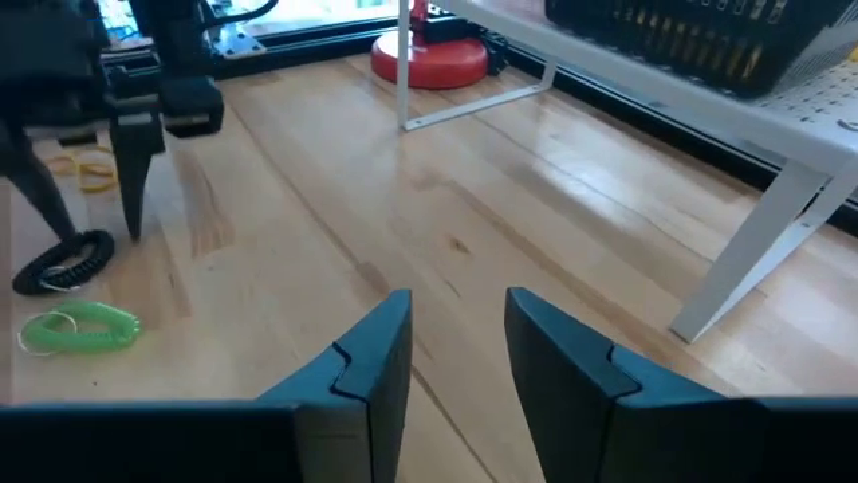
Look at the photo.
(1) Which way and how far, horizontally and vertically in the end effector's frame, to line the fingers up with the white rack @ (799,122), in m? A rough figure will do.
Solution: Right: 0.14 metres; up: 0.04 metres.
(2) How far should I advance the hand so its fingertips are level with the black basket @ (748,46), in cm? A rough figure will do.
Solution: Roughly 10 centimetres.
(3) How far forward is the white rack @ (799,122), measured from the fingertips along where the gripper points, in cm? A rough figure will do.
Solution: Roughly 9 centimetres.
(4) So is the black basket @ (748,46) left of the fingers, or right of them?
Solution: Right.
